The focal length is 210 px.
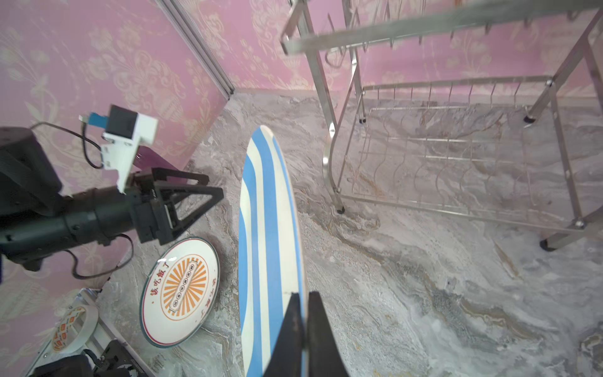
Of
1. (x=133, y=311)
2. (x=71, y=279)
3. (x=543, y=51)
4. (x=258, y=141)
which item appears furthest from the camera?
(x=71, y=279)

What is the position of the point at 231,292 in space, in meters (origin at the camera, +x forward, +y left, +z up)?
(0.431, 0.145, -0.208)

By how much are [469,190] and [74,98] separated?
86.1 centimetres

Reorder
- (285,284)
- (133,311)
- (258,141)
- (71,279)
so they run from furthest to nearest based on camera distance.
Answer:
(71,279), (133,311), (258,141), (285,284)

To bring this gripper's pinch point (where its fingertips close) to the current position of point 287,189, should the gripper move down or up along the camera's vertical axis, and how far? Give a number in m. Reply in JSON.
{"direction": "up", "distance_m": 0.048}

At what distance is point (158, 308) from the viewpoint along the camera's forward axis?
45.9cm

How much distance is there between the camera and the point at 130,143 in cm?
25.0

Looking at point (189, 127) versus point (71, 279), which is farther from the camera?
point (189, 127)

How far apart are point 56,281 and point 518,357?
925mm

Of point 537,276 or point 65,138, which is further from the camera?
point 65,138

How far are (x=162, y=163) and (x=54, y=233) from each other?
0.38 meters

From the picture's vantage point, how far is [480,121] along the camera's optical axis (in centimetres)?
43.1

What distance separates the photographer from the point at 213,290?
1.399 feet

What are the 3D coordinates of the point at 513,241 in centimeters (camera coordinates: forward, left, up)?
(32.5, -32.3, -8.4)

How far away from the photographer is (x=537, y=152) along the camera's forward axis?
37.1 cm

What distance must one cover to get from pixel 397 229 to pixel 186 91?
743mm

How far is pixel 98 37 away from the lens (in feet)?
1.66

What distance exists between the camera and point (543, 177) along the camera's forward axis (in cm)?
35.1

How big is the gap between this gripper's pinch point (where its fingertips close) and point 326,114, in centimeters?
26.7

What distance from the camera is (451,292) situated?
1.055 ft

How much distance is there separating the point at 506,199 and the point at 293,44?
0.42 meters

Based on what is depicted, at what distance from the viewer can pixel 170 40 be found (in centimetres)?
63.6

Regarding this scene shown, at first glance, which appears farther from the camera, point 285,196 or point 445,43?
point 445,43

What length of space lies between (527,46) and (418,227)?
35.7 centimetres

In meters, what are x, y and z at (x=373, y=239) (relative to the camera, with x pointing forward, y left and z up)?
(0.391, -0.130, -0.097)

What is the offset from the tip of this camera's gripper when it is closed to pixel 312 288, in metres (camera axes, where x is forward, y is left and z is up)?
(0.293, -0.018, -0.129)

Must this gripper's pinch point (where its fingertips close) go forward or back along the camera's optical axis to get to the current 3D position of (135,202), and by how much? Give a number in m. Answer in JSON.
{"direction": "forward", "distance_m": 0.145}
